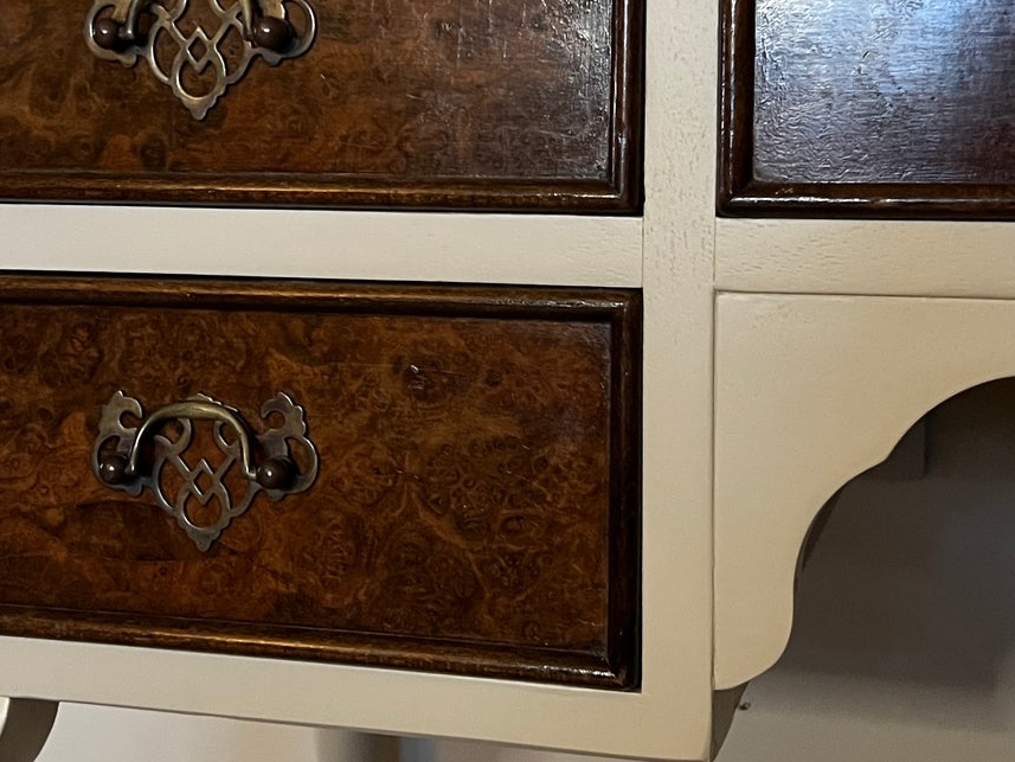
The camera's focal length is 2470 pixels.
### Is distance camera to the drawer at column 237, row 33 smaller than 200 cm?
Yep

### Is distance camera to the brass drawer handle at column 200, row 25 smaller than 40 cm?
Nope

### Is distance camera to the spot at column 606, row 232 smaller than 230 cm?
Yep

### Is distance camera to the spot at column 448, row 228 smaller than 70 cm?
Nope

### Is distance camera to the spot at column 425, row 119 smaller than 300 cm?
Yep

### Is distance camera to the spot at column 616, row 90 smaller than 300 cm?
Yep

